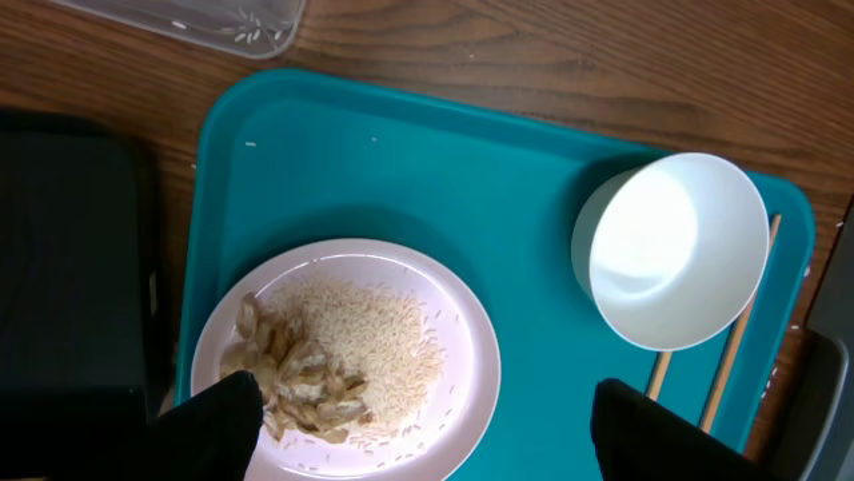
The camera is twenty-seven centimetres above the tabletop.
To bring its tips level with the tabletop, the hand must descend eighteen centimetres.
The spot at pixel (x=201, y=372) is two centimetres above the tabletop.
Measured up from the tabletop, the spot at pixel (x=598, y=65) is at zero centimetres.
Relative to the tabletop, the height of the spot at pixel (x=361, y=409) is two centimetres.
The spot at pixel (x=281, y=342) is two centimetres above the tabletop.
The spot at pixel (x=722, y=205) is three centimetres above the tabletop.
